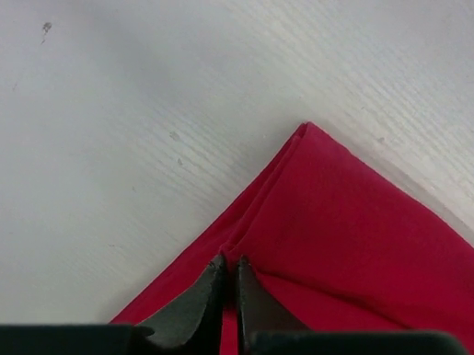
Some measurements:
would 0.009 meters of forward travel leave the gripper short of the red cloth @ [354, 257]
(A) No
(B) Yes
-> B
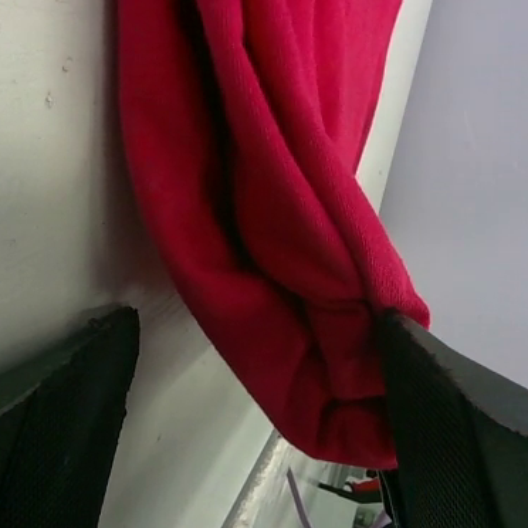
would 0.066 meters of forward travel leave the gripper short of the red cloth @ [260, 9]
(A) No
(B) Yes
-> A
